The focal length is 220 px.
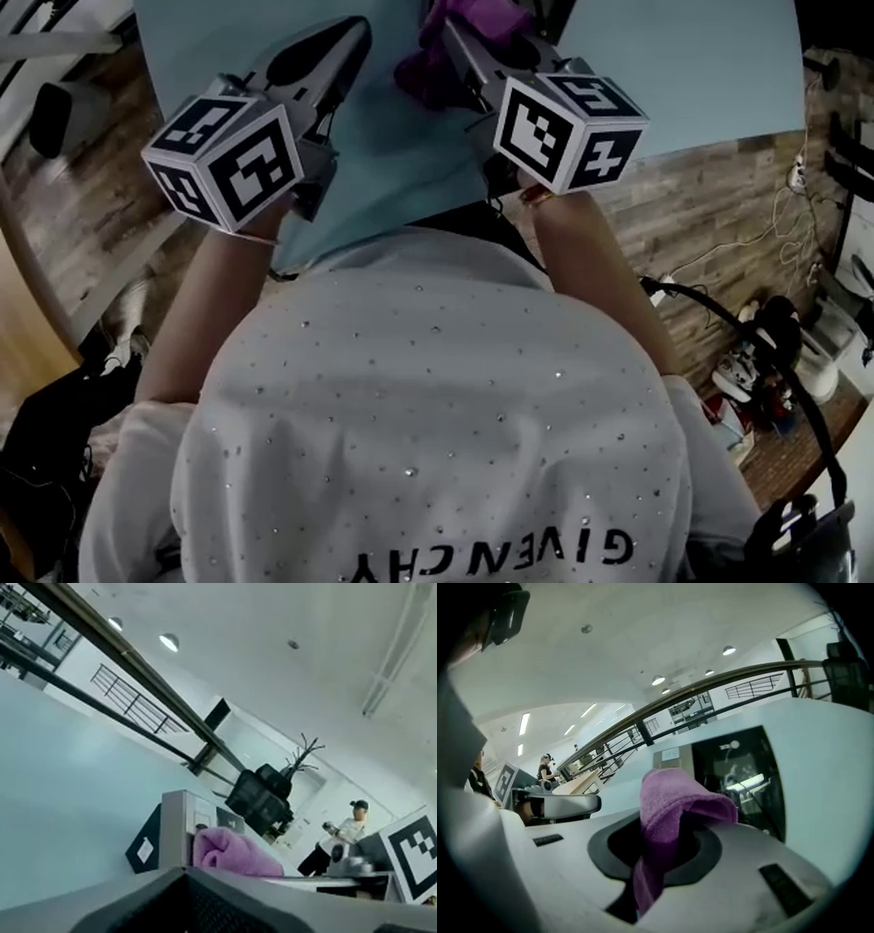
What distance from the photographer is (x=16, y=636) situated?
140.23 inches

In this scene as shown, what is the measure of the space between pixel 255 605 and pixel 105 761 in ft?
11.660

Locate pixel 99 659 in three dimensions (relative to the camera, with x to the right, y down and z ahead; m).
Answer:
(-3.296, -2.800, 5.199)

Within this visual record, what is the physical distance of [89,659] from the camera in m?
5.113

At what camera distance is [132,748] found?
64.4 cm

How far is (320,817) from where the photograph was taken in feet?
12.259

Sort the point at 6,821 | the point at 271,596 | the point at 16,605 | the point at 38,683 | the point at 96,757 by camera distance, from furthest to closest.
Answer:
the point at 38,683
the point at 16,605
the point at 271,596
the point at 96,757
the point at 6,821

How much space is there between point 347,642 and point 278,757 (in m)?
2.799

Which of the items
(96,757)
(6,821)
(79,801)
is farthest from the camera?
(96,757)

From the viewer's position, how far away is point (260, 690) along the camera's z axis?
164.54 inches

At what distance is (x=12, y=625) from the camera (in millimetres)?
3380

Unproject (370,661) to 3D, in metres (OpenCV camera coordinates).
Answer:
(2.166, -1.327, 2.630)

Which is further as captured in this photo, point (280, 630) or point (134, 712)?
point (134, 712)

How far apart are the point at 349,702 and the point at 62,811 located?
4.407 metres

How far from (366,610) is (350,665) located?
971 mm

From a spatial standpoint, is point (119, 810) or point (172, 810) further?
point (119, 810)

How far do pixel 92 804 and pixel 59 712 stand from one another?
30.4 cm

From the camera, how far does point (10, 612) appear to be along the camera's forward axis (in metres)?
3.209

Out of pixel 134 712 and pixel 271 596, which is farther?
pixel 134 712

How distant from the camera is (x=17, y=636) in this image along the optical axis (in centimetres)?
360.1

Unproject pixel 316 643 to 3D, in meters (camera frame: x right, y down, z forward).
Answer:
(1.521, -1.713, 2.988)

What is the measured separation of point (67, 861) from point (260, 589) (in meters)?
3.576

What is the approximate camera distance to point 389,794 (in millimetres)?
3295
